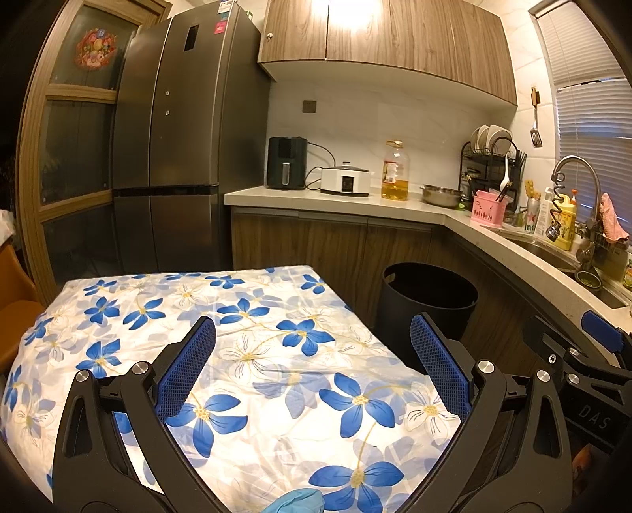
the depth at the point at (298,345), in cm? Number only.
37.0
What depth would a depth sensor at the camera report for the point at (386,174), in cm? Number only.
123.3
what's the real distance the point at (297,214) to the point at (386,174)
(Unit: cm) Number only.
58.5
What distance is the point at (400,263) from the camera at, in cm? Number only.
56.0
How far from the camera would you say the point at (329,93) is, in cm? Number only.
129.8
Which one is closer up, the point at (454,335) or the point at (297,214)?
point at (454,335)
